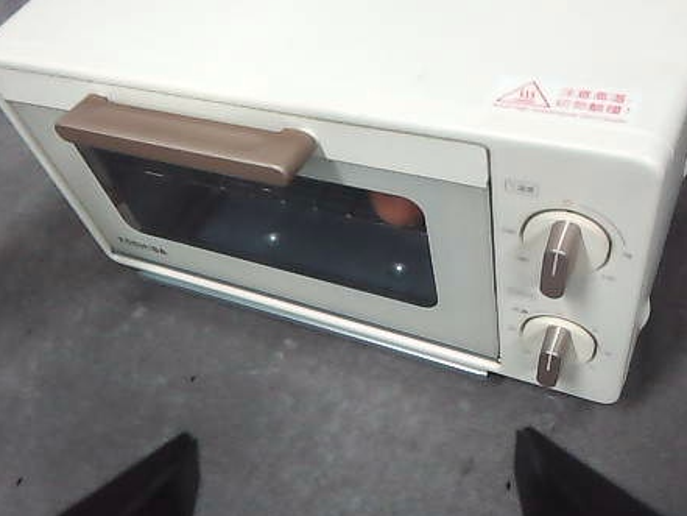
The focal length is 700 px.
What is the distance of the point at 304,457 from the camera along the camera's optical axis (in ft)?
1.37

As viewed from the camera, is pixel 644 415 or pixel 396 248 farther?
pixel 396 248

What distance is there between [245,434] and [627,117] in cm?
29.1

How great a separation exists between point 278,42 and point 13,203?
397 mm

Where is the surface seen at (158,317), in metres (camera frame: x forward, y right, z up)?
(0.515, -0.135, -0.043)

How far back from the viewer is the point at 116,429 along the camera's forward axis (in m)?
0.46

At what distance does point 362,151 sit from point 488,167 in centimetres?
5.7

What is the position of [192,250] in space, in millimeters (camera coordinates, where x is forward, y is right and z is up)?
(469, -100, 5)

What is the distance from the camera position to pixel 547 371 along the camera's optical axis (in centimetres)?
34.0

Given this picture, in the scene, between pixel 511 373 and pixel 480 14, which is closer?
pixel 480 14

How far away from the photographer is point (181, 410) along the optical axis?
457 mm

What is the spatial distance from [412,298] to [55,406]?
26.0cm

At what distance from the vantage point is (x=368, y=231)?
50.3cm

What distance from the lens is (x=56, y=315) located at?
53.3 centimetres

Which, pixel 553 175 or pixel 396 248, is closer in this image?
pixel 553 175

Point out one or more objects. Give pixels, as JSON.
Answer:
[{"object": "glass", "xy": [267, 237]}]

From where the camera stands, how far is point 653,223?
0.877ft

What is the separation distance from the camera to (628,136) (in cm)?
25.4
